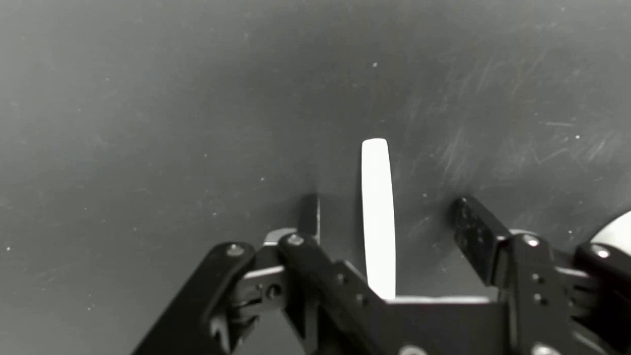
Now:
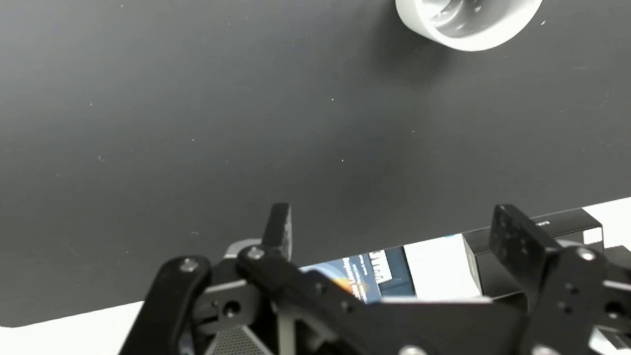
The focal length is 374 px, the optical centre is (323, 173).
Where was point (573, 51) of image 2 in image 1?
out of view
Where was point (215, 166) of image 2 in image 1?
out of view
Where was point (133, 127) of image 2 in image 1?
out of view
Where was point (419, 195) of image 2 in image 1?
out of view
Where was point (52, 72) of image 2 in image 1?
out of view
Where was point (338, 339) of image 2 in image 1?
on the gripper
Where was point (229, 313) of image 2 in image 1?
on the gripper
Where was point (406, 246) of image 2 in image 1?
out of view
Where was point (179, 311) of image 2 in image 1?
on the gripper
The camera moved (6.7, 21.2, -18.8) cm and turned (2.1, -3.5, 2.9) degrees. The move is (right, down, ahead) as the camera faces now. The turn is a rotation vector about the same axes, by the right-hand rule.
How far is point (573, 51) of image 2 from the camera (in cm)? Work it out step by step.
Same point in image 1: out of view, so can't triangulate
Estimated depth ≈ 37.6 cm
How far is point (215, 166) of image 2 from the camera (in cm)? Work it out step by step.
Same point in image 1: out of view, so can't triangulate
Estimated depth ≈ 42.9 cm
